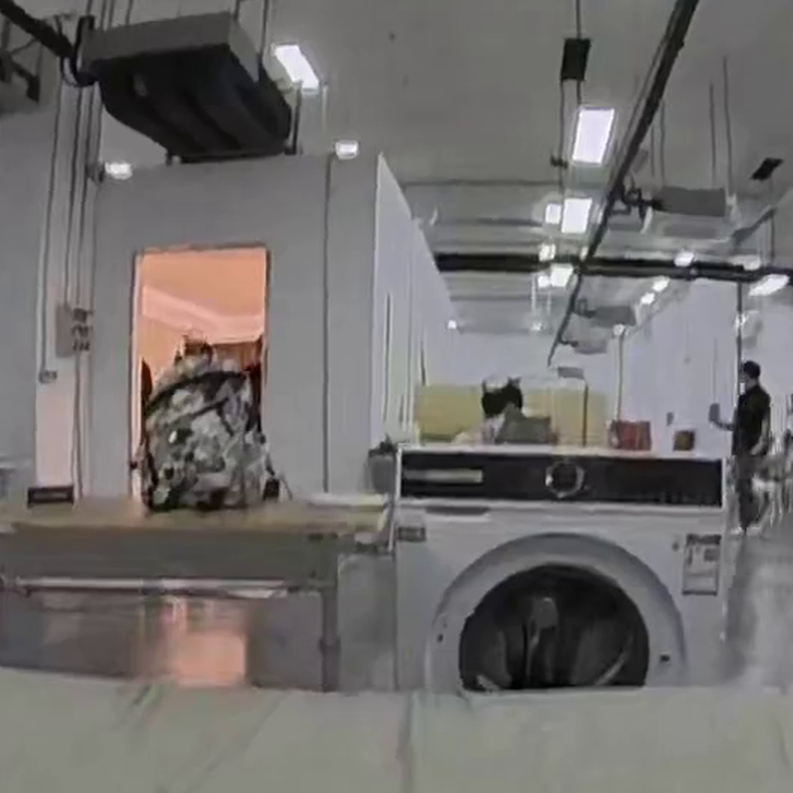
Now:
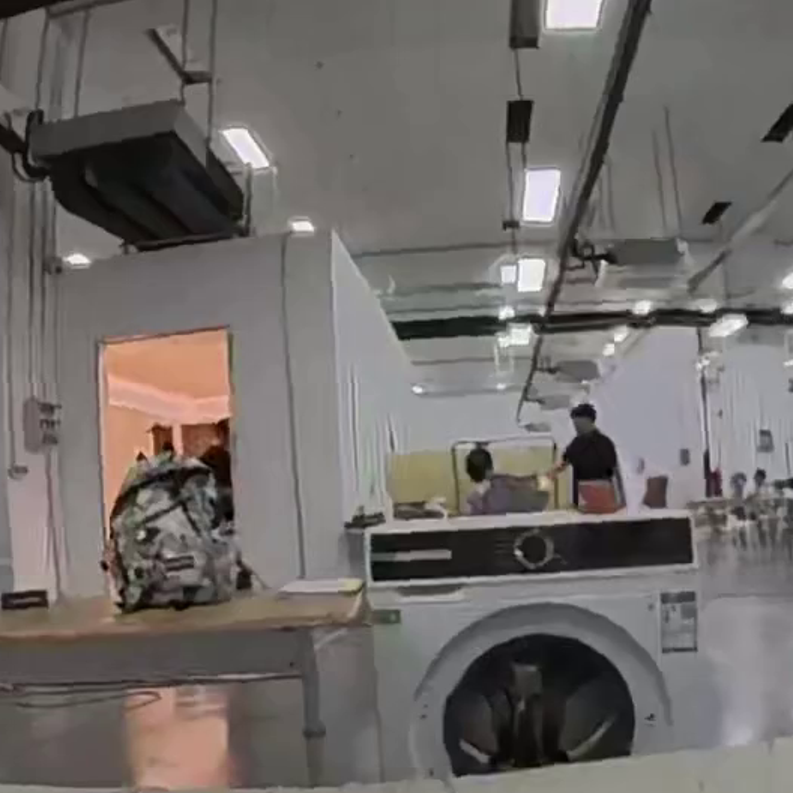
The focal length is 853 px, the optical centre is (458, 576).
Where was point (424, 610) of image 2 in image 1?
[450, 530]
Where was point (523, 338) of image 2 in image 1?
[562, 280]
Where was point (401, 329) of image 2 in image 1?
[442, 261]
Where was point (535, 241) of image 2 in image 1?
[583, 182]
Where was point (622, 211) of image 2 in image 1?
[673, 159]
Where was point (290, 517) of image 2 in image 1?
[317, 438]
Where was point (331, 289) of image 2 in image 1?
[374, 214]
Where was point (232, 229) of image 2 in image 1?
[278, 147]
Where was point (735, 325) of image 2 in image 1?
[776, 284]
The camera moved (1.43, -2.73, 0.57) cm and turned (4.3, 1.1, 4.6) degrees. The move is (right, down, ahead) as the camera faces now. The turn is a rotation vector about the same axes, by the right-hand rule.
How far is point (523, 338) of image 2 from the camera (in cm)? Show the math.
Same point in image 1: (562, 280)
Lens distortion: too large to triangulate
Depth by eye ~ 788.2 cm
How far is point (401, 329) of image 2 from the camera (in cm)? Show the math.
Same point in image 1: (442, 261)
Lens distortion: too large to triangulate
Depth by eye ~ 804.2 cm
